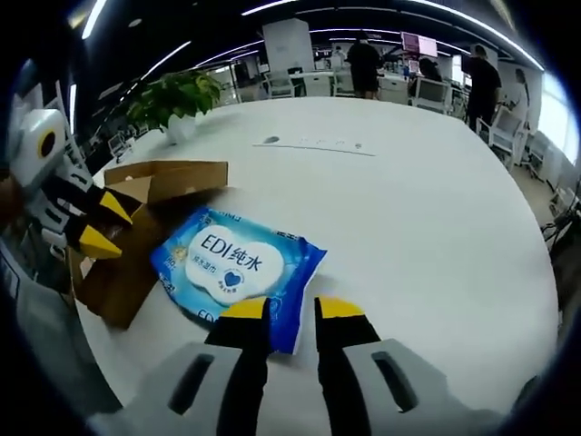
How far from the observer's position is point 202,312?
0.454 feet

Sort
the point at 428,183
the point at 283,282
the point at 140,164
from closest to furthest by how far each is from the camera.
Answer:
the point at 283,282
the point at 428,183
the point at 140,164

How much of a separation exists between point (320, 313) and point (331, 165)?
0.289 m

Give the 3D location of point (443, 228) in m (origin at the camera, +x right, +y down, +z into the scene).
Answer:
(0.205, 0.018, 0.197)

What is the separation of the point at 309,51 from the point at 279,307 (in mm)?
5901

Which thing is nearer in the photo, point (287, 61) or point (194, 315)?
point (194, 315)

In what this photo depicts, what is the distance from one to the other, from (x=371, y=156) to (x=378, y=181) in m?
0.085

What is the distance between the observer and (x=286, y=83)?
2692 millimetres

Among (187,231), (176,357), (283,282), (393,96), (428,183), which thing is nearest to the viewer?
(176,357)

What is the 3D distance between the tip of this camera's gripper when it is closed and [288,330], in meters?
0.033

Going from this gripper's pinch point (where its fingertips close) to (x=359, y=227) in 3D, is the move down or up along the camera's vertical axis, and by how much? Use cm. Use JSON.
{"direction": "up", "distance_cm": 4.0}

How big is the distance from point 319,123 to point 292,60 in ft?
17.516

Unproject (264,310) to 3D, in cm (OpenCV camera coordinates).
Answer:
(-1.3, 4.8, 8.8)

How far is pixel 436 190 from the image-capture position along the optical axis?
9.83 inches

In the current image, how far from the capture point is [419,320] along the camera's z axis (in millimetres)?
131

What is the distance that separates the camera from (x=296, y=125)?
1.693 ft

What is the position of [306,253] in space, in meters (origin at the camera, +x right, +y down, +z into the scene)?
(0.014, 0.035, 0.168)

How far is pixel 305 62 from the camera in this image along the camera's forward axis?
4.055 m

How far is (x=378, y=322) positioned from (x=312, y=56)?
19.350 ft

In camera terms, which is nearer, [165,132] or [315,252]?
[315,252]

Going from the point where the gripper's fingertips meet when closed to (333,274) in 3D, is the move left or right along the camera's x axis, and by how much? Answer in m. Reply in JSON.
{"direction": "right", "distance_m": 0.032}

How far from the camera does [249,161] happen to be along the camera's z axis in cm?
39.1

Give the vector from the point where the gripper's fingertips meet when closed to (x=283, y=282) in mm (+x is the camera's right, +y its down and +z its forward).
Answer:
(-18, 1, 27)

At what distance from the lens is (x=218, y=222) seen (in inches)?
8.54

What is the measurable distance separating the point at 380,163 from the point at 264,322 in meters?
0.335

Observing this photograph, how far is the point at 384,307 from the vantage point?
0.150m

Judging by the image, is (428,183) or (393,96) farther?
(393,96)
